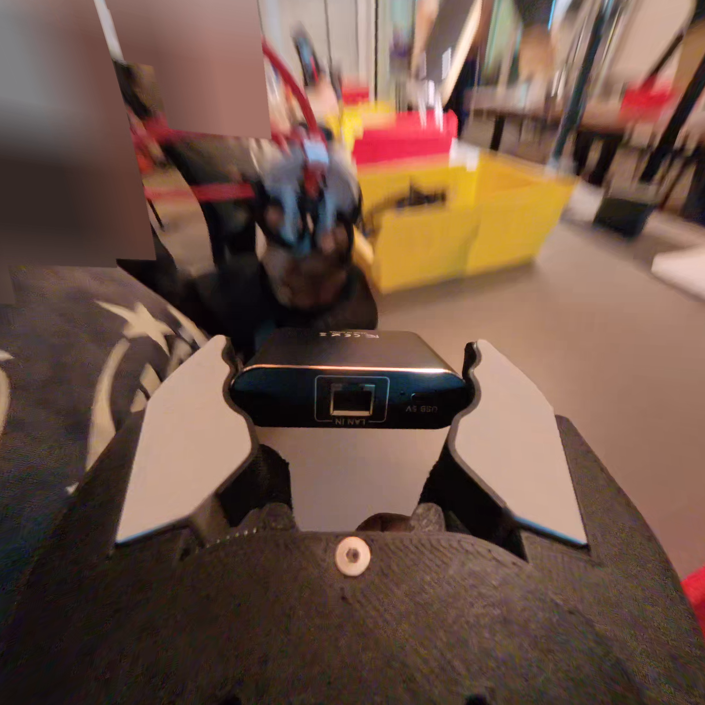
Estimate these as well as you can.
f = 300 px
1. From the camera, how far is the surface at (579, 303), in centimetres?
about 37.9 cm
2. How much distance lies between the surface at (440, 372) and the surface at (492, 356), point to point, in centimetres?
about 2.6 cm
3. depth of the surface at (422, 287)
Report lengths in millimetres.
about 421 mm
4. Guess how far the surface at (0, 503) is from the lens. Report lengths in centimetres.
about 13.3 cm
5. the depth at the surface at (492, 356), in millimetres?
about 108 mm
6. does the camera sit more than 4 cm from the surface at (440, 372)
yes
